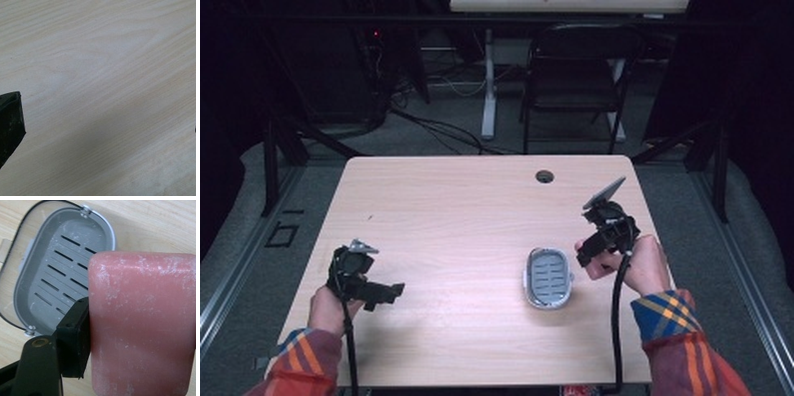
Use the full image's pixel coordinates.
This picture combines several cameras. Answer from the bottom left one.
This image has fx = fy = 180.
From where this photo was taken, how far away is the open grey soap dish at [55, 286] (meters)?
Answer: Approx. 0.186 m
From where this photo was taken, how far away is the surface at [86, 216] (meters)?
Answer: Approx. 0.165 m
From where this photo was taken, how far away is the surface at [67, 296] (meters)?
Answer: Approx. 0.180 m
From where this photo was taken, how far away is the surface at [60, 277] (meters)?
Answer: Approx. 0.184 m
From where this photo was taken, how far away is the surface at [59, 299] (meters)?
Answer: Approx. 0.184 m
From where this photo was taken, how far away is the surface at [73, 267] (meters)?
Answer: Approx. 0.177 m
